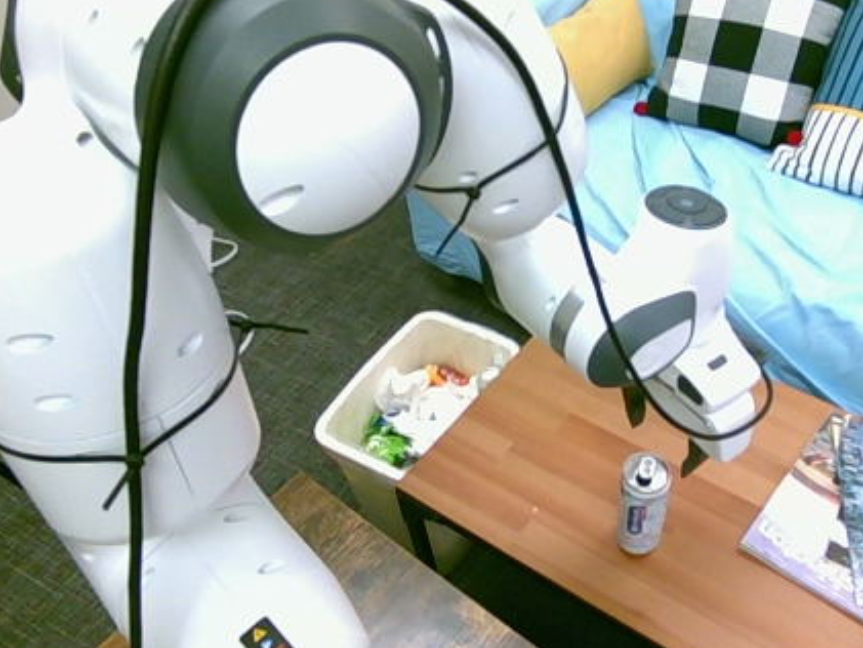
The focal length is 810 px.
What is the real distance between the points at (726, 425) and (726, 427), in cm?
0.2
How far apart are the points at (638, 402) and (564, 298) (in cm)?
28.6
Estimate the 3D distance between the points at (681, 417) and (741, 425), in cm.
7.2
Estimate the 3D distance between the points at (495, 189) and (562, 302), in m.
0.223
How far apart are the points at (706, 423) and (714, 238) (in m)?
0.203
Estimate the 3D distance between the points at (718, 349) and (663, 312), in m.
0.125
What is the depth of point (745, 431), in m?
0.766
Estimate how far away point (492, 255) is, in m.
0.667
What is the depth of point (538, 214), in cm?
46.6
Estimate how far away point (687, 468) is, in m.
0.873
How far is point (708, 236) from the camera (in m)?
0.643
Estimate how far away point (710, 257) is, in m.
0.655
